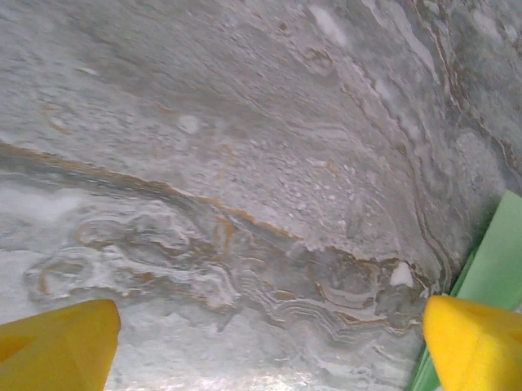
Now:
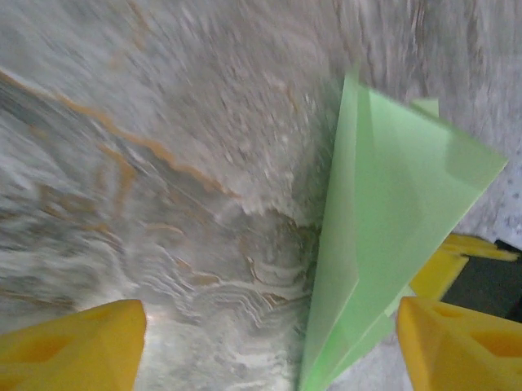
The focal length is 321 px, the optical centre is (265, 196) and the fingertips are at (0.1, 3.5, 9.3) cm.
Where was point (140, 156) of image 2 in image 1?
[235, 219]
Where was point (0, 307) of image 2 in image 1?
[174, 298]
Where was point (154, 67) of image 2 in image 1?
[238, 172]
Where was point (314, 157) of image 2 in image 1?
[362, 206]
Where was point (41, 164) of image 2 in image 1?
[190, 228]
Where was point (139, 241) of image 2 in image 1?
[239, 267]
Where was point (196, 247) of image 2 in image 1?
[275, 272]
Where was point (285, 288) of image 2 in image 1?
[355, 310]
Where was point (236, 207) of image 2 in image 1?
[301, 246]
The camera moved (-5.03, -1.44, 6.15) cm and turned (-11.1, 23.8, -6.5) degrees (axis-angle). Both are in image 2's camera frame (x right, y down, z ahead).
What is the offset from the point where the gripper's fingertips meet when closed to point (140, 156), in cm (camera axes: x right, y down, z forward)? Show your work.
In image 1: (235, 219)
Lens distortion: small
Without the rotation = (235, 219) rotated by (11.1, -23.8, 6.5) degrees = (86, 142)
Shift in x = 86 - 140 = -54 px
Pixels from centre = 86 - 265 = -179 px
Depth = (focal length · move right - pixels from centre · move ahead) / shift = (321 · (-5.03) - (-179) · 6.15) / (-54) = (-1614.63 - (-1100.85)) / (-54) = -513.78 / (-54) = 9.5 cm
Right of the camera = (x - centre x) · depth / focal length = (140 - 265) · 9.5 / 321 = -3.7 cm
Down from the camera = (y - centre y) · depth / focal length = (156 - 196) · 9.5 / 321 = -1.2 cm
From the fingertips = (right, down, depth) - fingertips = (-3.7, -1.2, 9.5) - (0.1, 3.5, 9.3) = (-3.8, -4.7, 0.2) cm
Between the fingers? no
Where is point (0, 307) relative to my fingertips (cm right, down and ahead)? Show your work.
In image 1: (174, 298)
Lens distortion: small
Without the rotation = (174, 298) rotated by (11.1, -23.8, 6.5) degrees = (-3, 227)
Shift in y = 227 - 307 = -80 px
Pixels from centre = 227 - 196 = 31 px
Depth = (focal length · move down - pixels from centre · move ahead) / shift = (321 · (-1.44) - 31 · 6.15) / (-80) = (-462.24 - 190.65) / (-80) = -652.89 / (-80) = 8.2 cm
Right of the camera = (x - centre x) · depth / focal length = (0 - 265) · 8.2 / 321 = -6.8 cm
Down from the camera = (y - centre y) · depth / focal length = (307 - 196) · 8.2 / 321 = 2.8 cm
From the fingertips = (right, down, depth) - fingertips = (-6.8, 2.8, 8.2) - (0.1, 3.5, 9.3) = (-6.9, -0.7, -1.1) cm
Between the fingers? no
